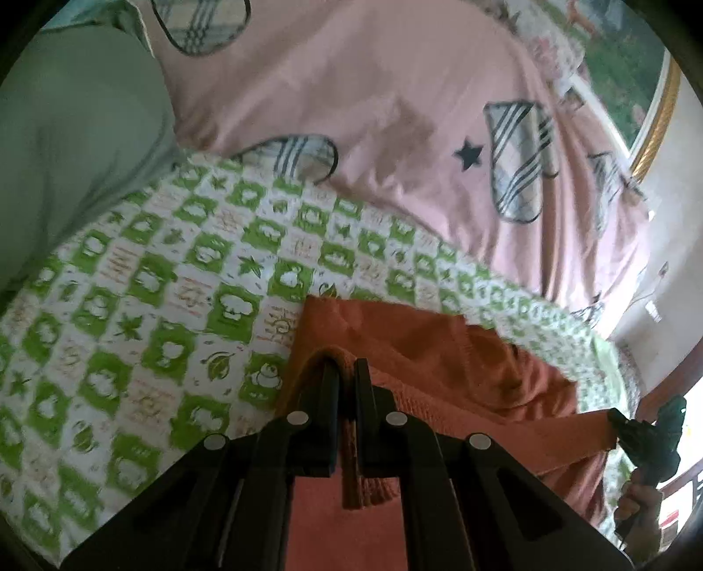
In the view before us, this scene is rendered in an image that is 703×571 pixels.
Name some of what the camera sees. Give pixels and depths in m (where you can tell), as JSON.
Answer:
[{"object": "grey-green pillow", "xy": [66, 145]}, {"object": "small rust-orange knit garment", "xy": [422, 352], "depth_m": 0.257}, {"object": "green-and-white checked blanket", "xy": [176, 281], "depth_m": 0.201}]

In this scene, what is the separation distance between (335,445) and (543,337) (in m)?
0.515

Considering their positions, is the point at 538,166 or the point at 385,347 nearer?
the point at 385,347

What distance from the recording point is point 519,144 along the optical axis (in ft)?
0.951

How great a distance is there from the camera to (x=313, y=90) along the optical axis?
0.847 feet

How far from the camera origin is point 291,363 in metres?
0.205

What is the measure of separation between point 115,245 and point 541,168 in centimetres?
56.8

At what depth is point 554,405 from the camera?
11.99 inches

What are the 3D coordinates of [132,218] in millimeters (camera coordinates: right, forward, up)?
(-222, 209, 79)

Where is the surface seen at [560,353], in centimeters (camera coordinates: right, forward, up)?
(42.9, 40.6, -11.7)

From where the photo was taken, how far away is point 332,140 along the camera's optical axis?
1.031ft

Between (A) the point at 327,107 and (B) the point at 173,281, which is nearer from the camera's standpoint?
(B) the point at 173,281

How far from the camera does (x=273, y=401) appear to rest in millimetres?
186

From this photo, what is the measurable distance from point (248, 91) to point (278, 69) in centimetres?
4.8

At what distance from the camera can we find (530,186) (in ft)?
1.103

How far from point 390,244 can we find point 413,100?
0.638 feet

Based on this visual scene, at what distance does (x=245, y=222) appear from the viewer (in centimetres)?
26.7

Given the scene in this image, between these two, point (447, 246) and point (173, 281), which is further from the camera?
point (447, 246)
